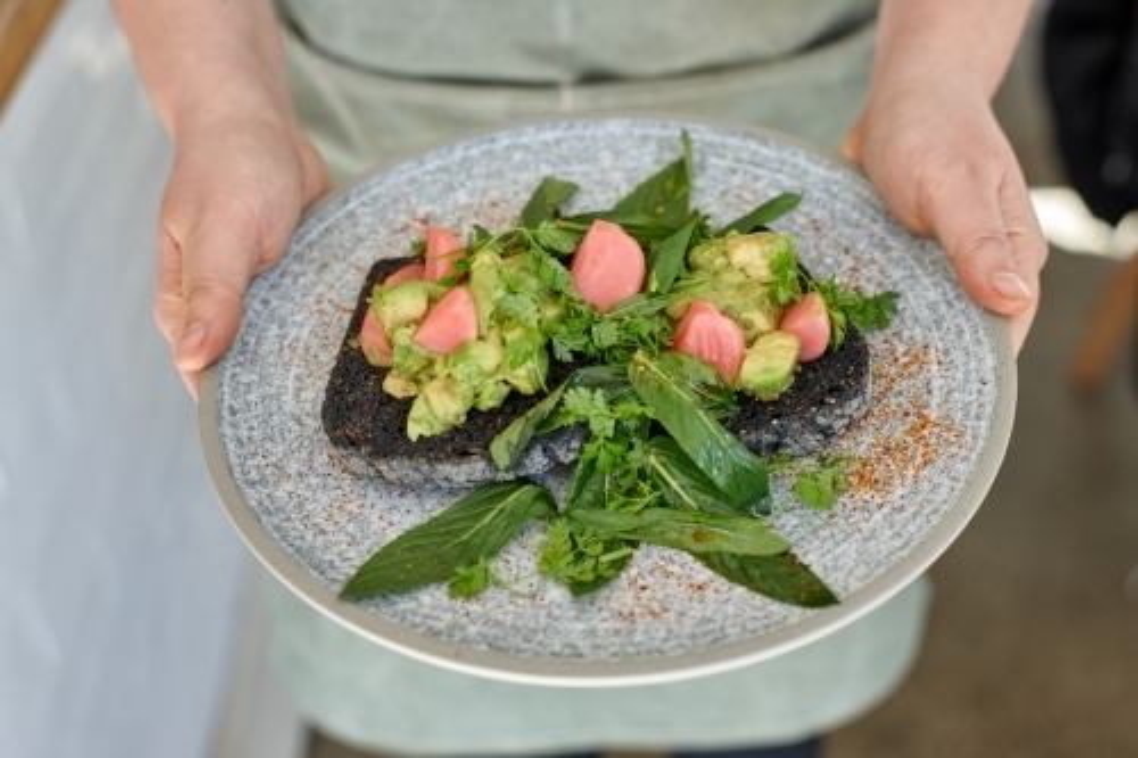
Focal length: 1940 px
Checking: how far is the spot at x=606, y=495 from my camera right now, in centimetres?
64.3 centimeters

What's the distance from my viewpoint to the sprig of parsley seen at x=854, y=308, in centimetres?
69.2 centimeters

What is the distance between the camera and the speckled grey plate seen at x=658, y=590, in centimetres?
61.9 centimeters

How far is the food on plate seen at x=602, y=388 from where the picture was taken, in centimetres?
65.3 centimeters

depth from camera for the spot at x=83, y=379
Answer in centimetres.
91.1 centimeters

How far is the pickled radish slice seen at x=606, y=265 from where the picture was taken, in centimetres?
67.5 centimeters

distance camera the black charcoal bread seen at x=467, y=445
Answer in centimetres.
65.2 centimeters

